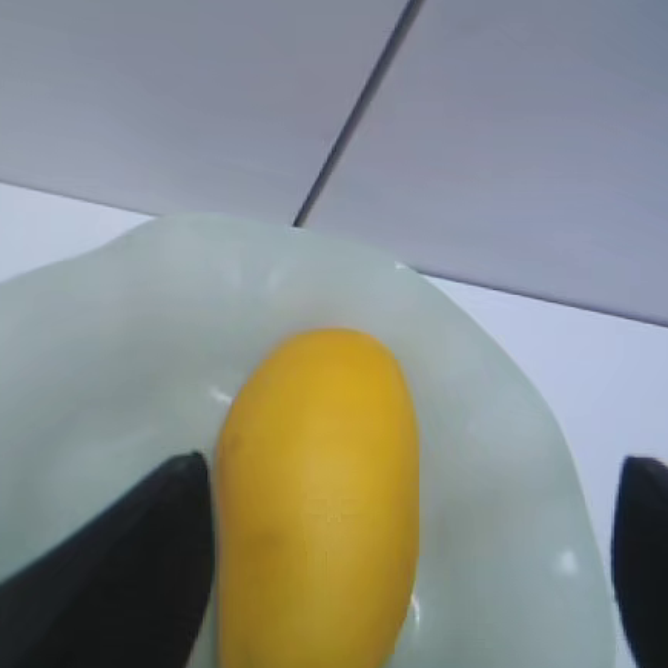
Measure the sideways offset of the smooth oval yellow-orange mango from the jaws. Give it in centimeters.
2.5 cm left.
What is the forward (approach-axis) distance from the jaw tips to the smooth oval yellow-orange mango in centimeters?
8.9 cm.
